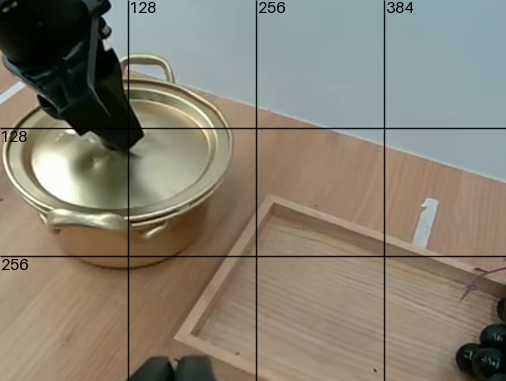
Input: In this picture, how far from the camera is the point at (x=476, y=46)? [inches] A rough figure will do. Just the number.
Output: 18
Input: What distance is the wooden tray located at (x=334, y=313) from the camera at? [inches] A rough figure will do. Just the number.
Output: 15
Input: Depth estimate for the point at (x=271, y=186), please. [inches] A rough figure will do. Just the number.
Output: 20
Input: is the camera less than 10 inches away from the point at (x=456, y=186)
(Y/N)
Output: N.
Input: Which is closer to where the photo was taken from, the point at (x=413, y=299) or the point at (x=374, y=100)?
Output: point at (x=413, y=299)
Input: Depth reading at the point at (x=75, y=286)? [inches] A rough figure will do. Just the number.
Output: 16
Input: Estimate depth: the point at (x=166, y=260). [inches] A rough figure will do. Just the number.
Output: 17
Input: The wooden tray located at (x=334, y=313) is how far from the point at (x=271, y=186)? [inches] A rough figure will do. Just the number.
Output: 6
